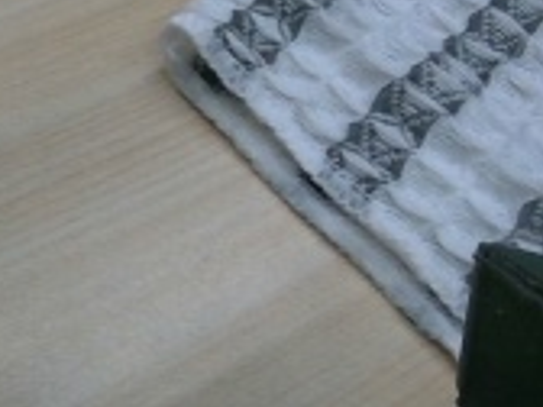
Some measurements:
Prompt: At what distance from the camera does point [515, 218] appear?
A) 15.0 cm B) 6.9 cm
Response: A) 15.0 cm

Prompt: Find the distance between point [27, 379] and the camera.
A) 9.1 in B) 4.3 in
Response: B) 4.3 in

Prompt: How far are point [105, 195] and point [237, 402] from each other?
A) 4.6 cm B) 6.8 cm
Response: A) 4.6 cm

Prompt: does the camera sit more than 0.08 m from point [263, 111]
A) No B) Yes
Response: B) Yes

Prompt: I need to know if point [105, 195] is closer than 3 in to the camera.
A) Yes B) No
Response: B) No

